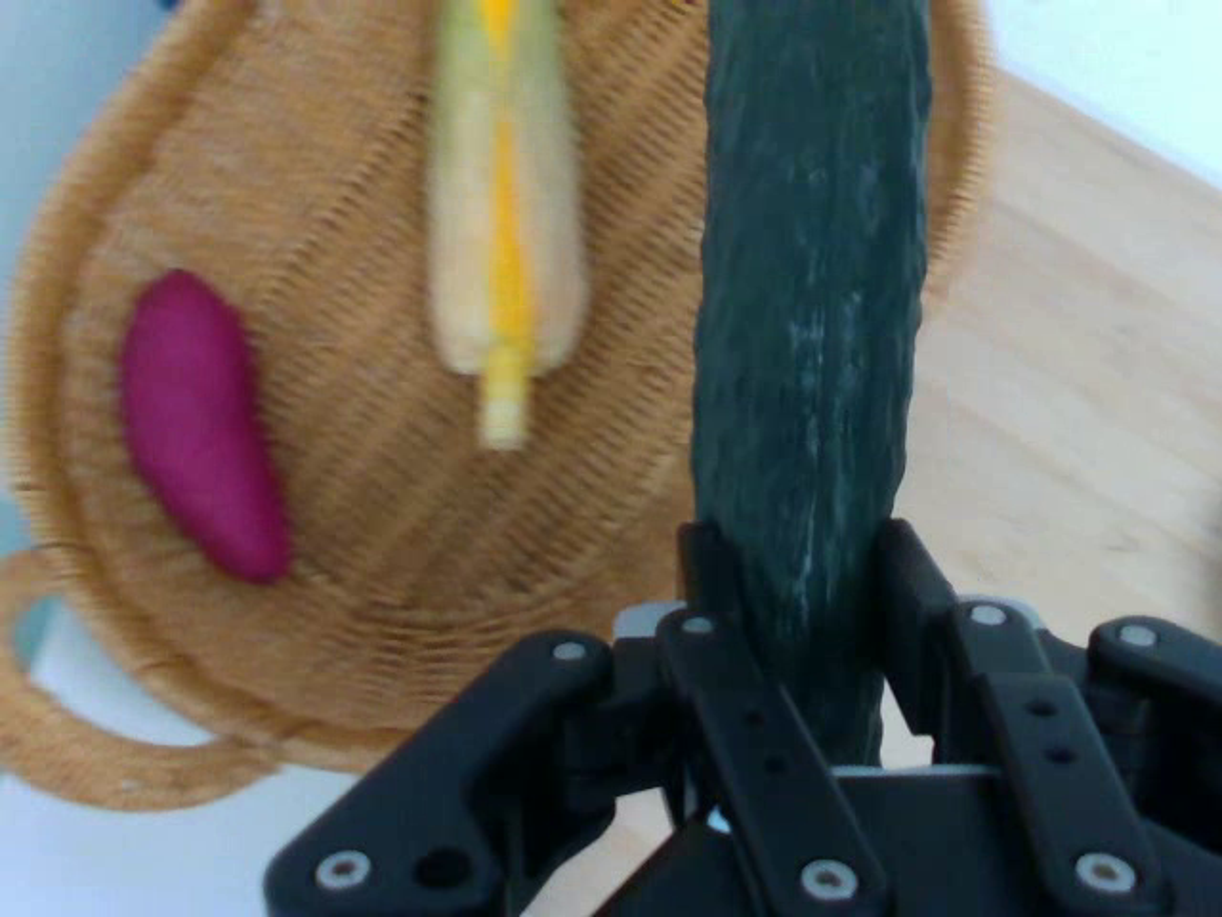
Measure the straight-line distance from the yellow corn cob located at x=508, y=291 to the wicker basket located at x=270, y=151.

12.7 cm

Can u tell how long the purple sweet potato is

10.8 cm

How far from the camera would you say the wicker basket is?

44.3 cm

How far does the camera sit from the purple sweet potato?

40.4 cm

